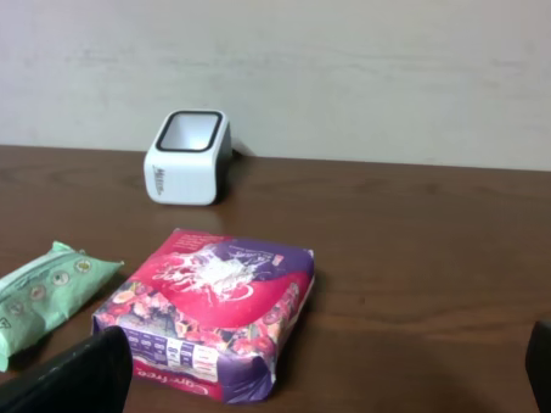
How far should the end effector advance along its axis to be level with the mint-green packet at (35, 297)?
7.1 in
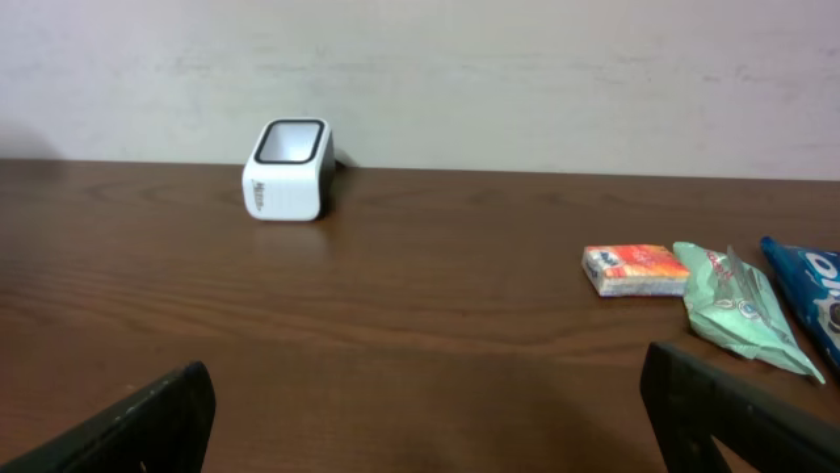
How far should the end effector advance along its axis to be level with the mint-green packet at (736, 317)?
7.2 in
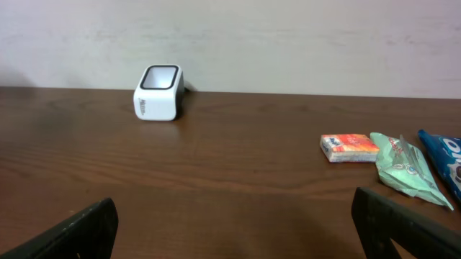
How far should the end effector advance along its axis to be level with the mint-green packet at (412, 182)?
6.8 in
